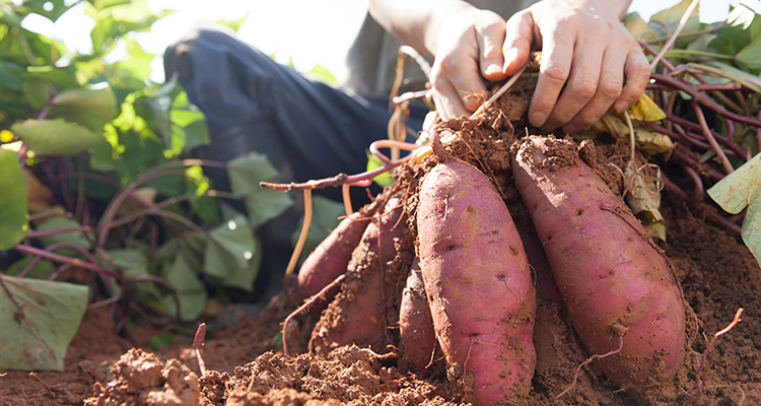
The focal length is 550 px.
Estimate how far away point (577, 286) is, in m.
0.390
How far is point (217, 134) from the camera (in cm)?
88.5
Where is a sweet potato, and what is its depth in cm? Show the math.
Pixel: (603, 267)
Edges: (534, 137), (666, 381)
Apparent size = sqrt((666 - 534)^2 + (381 - 137)^2) = 277 px
Physical size: about 19.5 cm
Distance from the camera = focal length * physical size / apparent size = 550 * 19.5 / 277 = 38.7 cm
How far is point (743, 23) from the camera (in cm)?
53.5
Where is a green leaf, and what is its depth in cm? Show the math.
Pixel: (56, 136)
Edges: (10, 129), (100, 141)
Apparent size = sqrt((100 - 10)^2 + (141 - 129)^2) = 91 px
Physical size: about 10.5 cm
Distance from the camera = focal length * physical size / apparent size = 550 * 10.5 / 91 = 63.5 cm
